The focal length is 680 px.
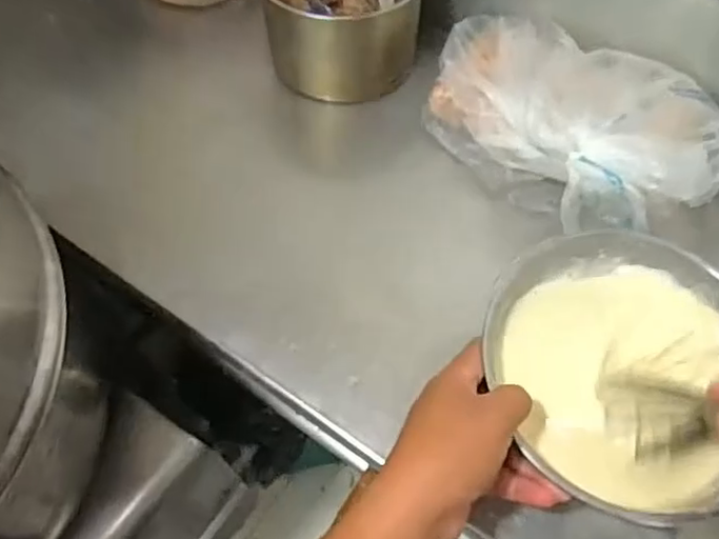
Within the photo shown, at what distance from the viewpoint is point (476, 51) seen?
22.47 inches

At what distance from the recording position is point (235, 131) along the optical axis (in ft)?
2.237

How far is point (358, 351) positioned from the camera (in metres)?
0.525

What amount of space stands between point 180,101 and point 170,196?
4.12 inches

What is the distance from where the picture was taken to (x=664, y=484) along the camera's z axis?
1.354ft

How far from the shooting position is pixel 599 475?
0.410m

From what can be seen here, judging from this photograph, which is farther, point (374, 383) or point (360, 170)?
point (360, 170)

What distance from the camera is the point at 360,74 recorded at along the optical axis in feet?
1.960

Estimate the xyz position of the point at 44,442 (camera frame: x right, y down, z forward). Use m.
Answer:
(-0.256, 0.141, 0.570)

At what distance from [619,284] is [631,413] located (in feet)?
0.317

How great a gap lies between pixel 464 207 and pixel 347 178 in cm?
12.6

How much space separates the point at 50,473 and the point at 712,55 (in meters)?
0.644

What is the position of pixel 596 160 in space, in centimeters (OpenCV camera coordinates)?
(17.8, -8.2, 49.8)

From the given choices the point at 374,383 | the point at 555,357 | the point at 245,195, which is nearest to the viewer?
the point at 555,357

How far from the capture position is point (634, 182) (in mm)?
489

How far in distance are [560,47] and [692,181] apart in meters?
0.158

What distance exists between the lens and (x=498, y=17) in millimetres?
597

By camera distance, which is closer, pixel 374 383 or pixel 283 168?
pixel 374 383

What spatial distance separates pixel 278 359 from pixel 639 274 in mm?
270

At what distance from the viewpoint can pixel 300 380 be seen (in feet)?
1.630

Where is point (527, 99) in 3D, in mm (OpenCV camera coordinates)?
(129, -131, 511)

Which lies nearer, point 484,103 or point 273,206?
point 484,103

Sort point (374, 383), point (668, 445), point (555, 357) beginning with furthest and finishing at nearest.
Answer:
1. point (374, 383)
2. point (555, 357)
3. point (668, 445)
